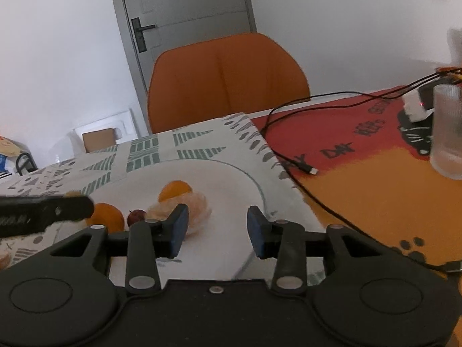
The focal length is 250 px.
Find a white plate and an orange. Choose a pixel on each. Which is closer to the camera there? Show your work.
White plate: at (215, 253), depth ~ 19.5 cm
Orange: at (176, 188), depth ~ 24.5 cm
Comparison: 19.5 < 24.5
Closer: white plate
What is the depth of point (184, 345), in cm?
3.7
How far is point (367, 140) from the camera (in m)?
0.332
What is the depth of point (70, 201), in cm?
14.3
